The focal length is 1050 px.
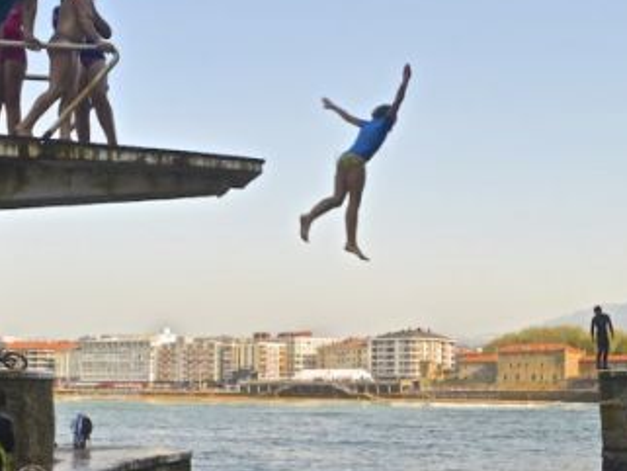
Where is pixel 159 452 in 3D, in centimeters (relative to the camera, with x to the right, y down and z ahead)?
(-338, 476, 2307)

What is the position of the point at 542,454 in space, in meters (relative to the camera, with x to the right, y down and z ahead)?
(14.43, 13.80, 65.20)

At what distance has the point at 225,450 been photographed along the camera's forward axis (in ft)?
219

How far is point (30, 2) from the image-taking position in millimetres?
9355

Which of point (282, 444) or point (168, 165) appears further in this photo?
point (282, 444)

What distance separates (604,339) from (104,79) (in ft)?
54.5

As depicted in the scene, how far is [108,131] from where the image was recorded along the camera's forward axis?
383 inches

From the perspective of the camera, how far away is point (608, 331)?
23434 millimetres

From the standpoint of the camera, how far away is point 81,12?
9.37 m

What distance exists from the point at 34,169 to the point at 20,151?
401 mm

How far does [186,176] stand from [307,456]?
54.7 metres

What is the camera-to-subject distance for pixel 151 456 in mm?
22009

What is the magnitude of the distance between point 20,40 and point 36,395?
12.8 metres

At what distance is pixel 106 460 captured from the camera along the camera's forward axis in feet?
69.9

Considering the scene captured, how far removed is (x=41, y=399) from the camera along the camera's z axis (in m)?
21.3

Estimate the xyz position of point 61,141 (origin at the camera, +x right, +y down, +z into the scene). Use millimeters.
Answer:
(-2090, -770, 8994)

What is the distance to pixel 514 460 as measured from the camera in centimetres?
6031

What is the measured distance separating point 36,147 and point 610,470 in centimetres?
1697

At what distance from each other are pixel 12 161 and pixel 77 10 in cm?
146

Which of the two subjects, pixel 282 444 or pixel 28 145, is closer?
pixel 28 145
